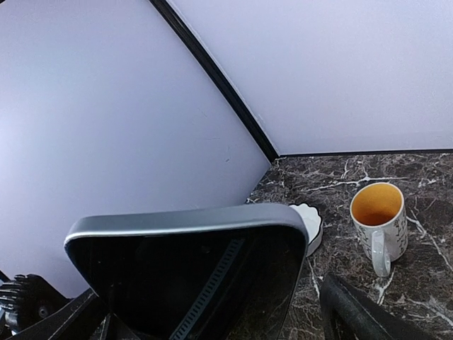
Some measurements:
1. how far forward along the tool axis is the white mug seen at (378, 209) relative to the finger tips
About 22.6cm.
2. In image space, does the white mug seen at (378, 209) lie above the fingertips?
Yes.
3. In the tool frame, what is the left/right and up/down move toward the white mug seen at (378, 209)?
Go 26.8cm to the right and 12.3cm down.
